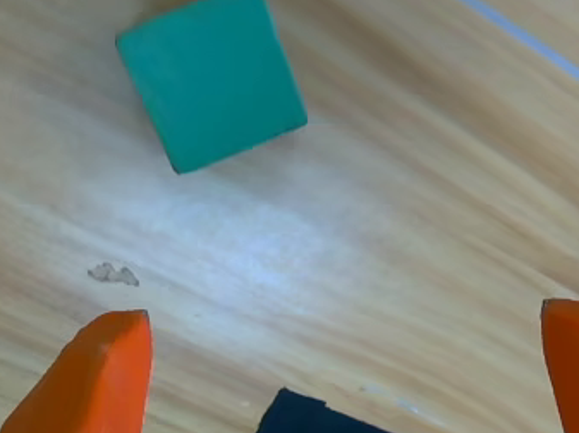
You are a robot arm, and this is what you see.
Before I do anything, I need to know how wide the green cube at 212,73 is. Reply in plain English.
It measures about 3.9cm.

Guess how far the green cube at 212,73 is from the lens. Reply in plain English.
17.9cm from the camera.

